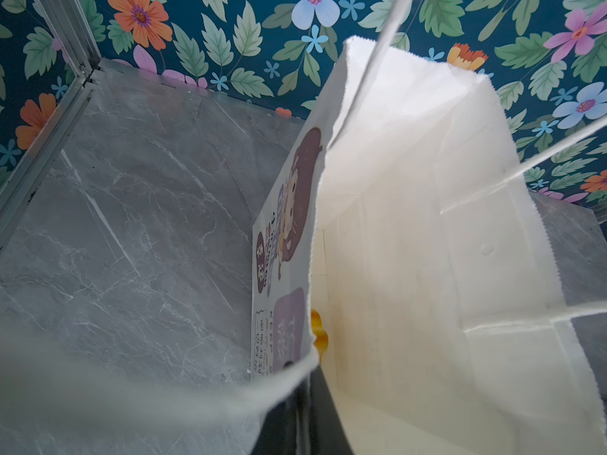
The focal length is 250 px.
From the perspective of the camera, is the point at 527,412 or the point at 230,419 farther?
the point at 230,419

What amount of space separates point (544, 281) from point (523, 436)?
70 mm

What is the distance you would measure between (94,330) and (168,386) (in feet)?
0.335

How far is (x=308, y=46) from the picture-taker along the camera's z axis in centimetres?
40.3

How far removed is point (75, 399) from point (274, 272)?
0.907 feet

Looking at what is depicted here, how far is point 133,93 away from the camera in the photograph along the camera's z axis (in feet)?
1.363

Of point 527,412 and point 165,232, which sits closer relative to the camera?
point 527,412

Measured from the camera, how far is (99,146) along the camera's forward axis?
366mm

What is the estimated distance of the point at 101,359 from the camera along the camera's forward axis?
10.85 inches

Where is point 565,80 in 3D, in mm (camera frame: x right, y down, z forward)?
(422, -222, 412)

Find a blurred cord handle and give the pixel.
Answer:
[111, 394]

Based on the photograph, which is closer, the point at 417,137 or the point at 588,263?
the point at 417,137

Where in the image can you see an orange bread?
(319, 334)

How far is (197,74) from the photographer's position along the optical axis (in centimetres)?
45.8

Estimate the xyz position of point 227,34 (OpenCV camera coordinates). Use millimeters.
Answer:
(-119, -280, 397)

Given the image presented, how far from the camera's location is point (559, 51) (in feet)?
1.242

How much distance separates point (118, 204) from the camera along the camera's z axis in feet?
1.123

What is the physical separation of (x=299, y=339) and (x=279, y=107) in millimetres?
485

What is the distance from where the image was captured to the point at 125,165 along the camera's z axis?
1.199 feet

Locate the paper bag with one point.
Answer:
(406,236)
